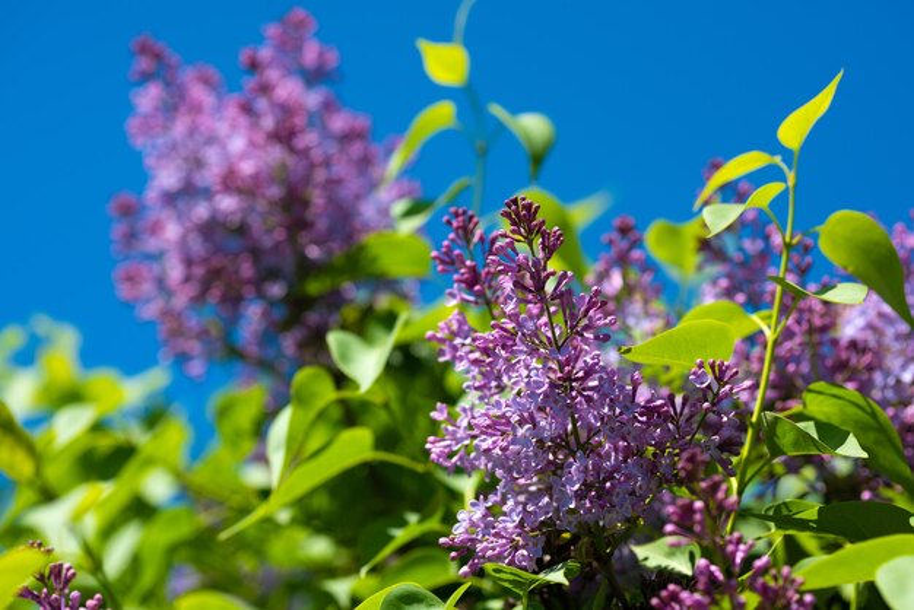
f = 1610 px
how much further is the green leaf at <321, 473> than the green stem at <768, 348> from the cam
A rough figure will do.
Approximately 103 mm
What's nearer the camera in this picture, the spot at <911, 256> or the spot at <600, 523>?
The spot at <600, 523>
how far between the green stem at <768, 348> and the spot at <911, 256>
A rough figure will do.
Approximately 194 mm
